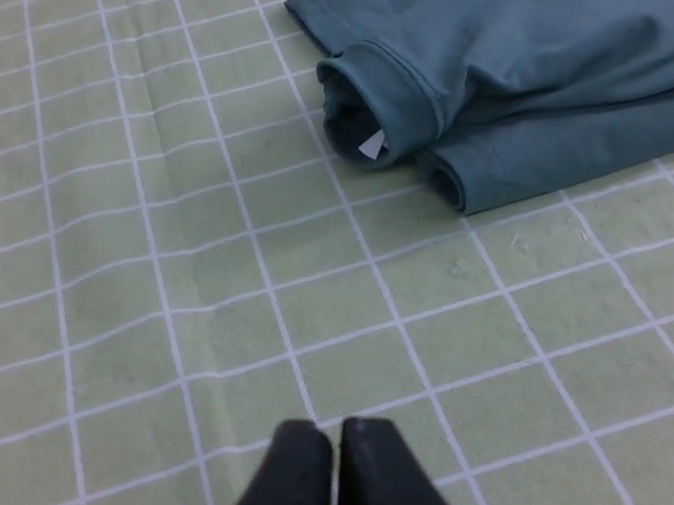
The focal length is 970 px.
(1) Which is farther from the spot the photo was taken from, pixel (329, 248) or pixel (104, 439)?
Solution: pixel (329, 248)
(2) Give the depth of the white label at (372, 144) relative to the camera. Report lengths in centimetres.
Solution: 44.2
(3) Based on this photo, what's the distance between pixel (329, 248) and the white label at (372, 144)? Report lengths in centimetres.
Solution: 5.1
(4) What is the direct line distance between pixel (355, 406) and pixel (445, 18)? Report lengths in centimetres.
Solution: 20.8
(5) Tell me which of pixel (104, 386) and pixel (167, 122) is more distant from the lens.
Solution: pixel (167, 122)
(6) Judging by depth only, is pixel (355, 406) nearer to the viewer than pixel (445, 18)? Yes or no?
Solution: yes
